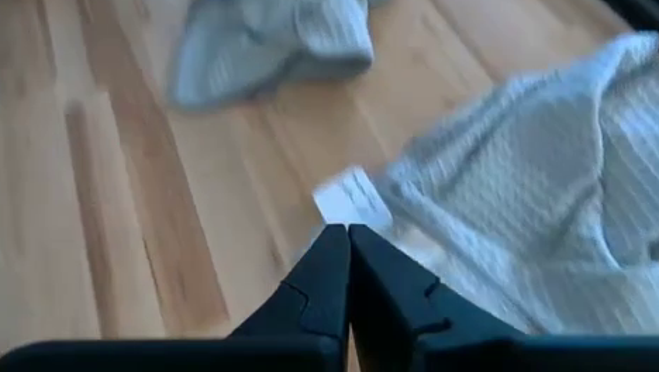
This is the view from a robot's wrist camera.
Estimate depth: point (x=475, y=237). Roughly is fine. 25 centimetres
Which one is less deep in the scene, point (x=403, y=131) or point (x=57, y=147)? Point (x=403, y=131)
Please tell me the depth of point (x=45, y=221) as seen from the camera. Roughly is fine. 34 centimetres
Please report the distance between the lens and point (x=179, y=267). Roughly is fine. 31 centimetres
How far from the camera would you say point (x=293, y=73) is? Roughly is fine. 34 centimetres
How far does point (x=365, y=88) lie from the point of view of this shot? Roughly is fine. 33 centimetres
